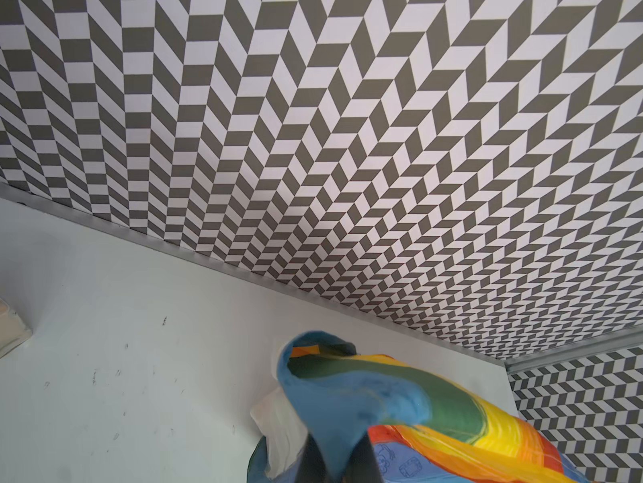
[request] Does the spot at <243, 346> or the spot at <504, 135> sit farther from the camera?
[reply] spot at <243, 346>
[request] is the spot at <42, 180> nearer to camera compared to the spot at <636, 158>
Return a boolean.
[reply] False
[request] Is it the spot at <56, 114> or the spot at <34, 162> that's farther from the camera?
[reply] spot at <34, 162>
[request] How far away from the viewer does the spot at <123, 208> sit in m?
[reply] 0.453
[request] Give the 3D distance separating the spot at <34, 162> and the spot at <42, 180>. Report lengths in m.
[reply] 0.034
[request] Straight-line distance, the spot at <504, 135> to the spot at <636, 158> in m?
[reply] 0.168
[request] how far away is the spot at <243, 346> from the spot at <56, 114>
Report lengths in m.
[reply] 0.372
